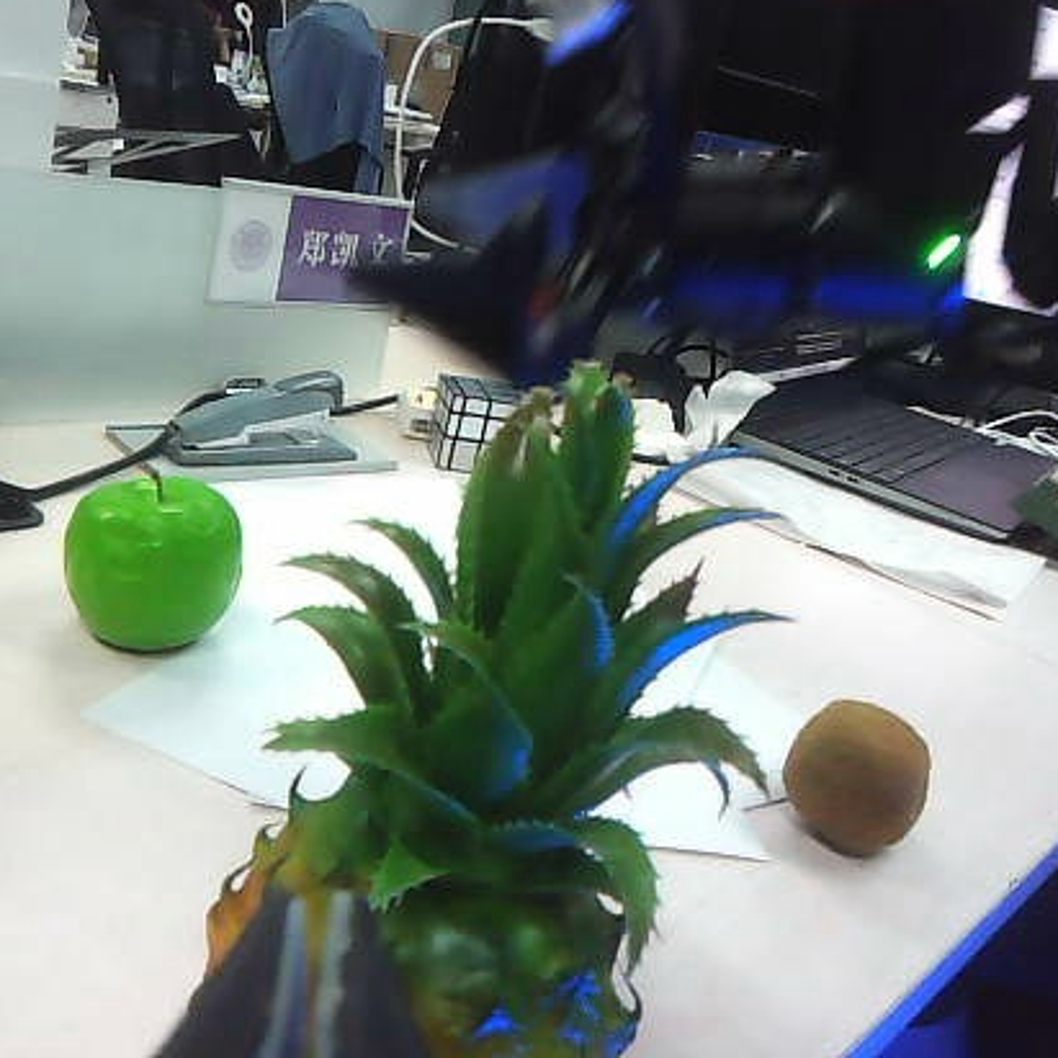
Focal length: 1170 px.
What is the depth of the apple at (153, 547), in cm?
53.5
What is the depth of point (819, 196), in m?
0.38
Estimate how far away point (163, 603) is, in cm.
50.3
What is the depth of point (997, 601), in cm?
80.7
